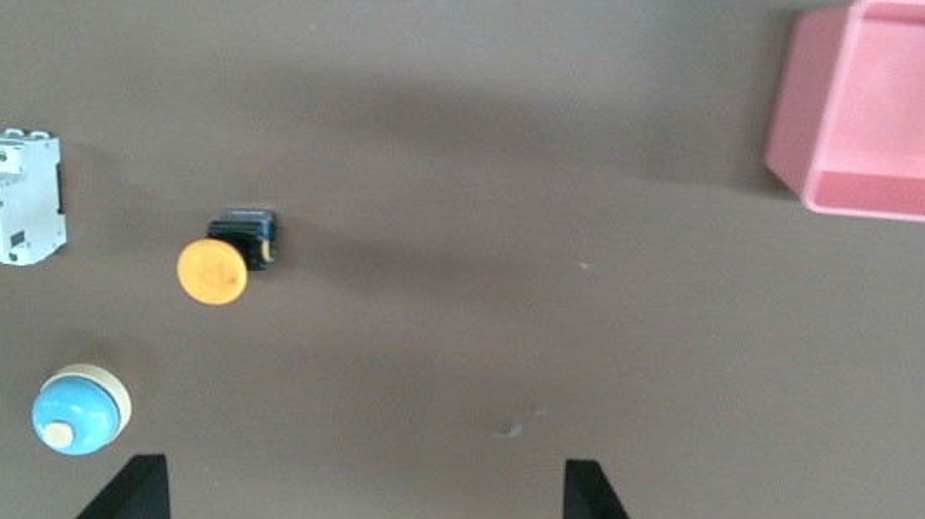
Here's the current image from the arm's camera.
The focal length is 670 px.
Query: If you kept only the pixel columns with index above width / 2, would the pink box @ [870, 125] still be visible?
(A) no
(B) yes
Result: (B) yes
Query: Would turning the camera left reduce the error in centring the yellow button @ [210, 264]?
(A) yes
(B) no
Result: (A) yes
Query: Assuming x increases rightward, does the yellow button @ [210, 264] have a larger x-coordinate than the image's centre pixel?
(A) no
(B) yes
Result: (A) no
